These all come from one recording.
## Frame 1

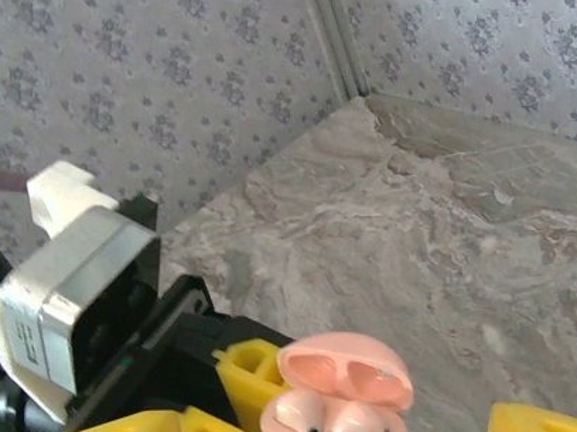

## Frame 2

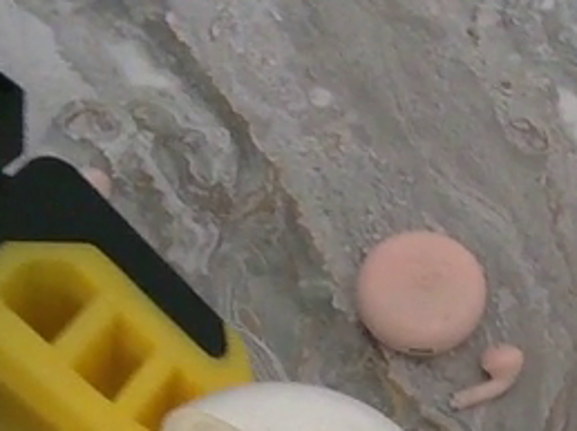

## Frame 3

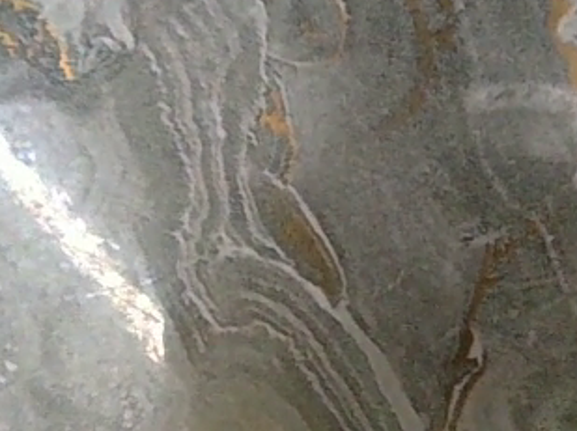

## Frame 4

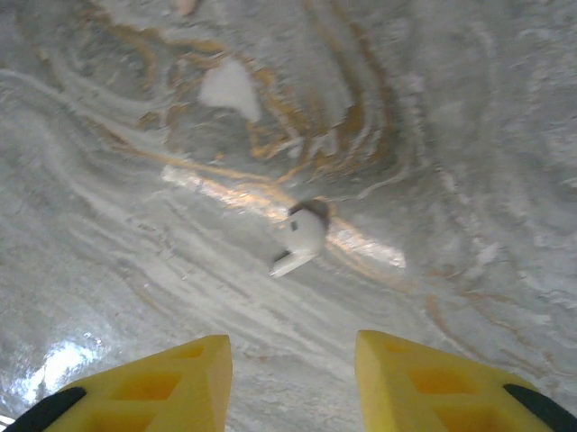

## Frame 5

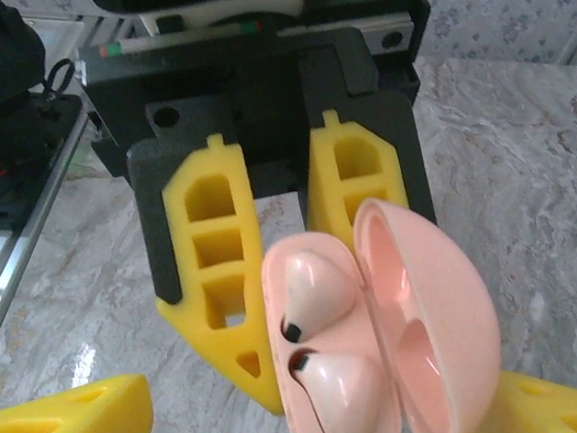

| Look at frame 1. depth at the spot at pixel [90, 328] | 15.4 cm |
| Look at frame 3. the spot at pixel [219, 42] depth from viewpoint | 8.0 cm |
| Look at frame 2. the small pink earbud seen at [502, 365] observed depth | 31.2 cm |
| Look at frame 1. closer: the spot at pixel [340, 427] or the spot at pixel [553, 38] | The spot at pixel [340, 427] |
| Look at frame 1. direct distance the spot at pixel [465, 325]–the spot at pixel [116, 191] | 47.7 cm |
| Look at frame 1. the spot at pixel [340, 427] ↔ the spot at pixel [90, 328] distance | 7.8 cm |
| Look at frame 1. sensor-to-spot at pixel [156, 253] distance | 17.3 cm |
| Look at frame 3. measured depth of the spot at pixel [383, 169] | 8.1 cm |
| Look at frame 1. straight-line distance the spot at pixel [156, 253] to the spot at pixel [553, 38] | 53.2 cm |
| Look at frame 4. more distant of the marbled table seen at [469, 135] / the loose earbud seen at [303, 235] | The loose earbud |
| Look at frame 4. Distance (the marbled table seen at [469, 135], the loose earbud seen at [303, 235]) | 6.5 cm |
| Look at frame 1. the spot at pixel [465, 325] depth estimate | 45.1 cm |
